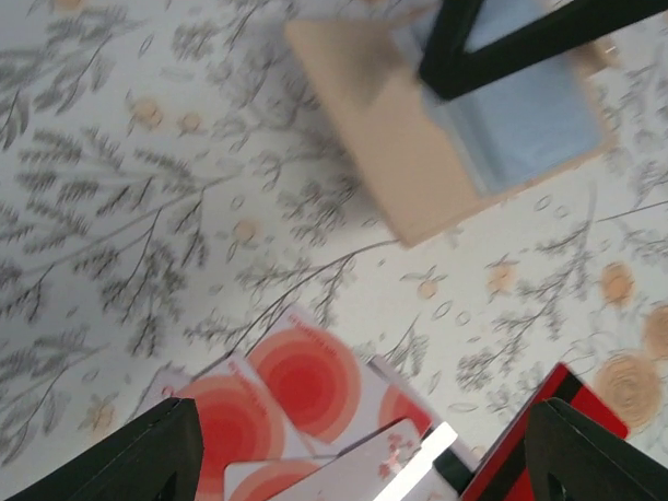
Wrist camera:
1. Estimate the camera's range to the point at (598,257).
9.5 in
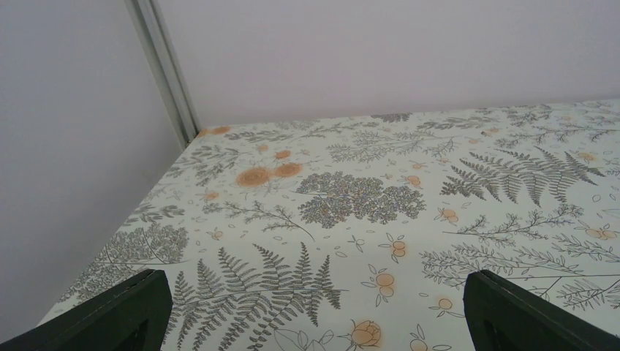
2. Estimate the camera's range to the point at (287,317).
8.5 in
